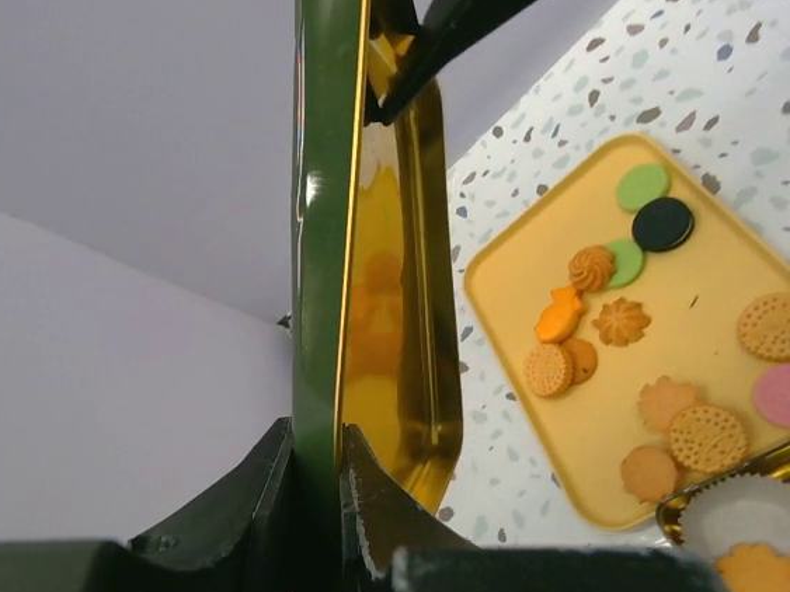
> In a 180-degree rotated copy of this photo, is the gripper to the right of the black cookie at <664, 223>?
yes
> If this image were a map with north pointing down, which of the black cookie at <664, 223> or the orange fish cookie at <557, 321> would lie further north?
the orange fish cookie
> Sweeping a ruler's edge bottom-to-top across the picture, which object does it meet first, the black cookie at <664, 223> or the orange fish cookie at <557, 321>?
the orange fish cookie
